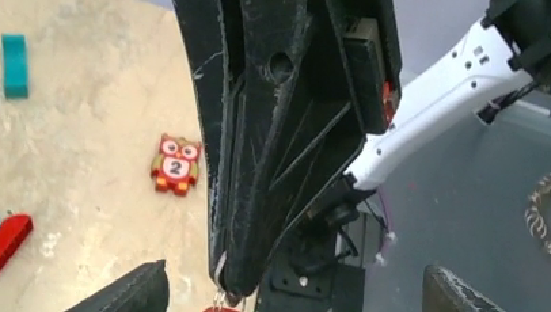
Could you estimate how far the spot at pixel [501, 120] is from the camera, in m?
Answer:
0.897 metres
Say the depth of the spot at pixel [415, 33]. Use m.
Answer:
0.828 metres
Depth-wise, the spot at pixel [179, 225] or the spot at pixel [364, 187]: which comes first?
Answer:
the spot at pixel [364, 187]
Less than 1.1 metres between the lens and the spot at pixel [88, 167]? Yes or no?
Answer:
yes
